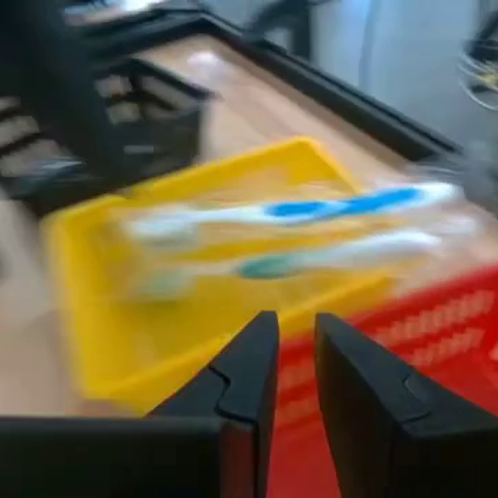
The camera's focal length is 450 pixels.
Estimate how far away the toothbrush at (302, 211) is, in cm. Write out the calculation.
Physical span: about 16.2 cm
Edge pixels: (131, 234), (460, 190)
Apparent span = sqrt((460 - 131)^2 + (234 - 190)^2) = 332 px
Depth = focal length * physical span / apparent span = 450 * 16.2 / 332 = 22.0 cm
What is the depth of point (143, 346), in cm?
23.7
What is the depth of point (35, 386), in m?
0.23
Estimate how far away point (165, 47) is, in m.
0.51
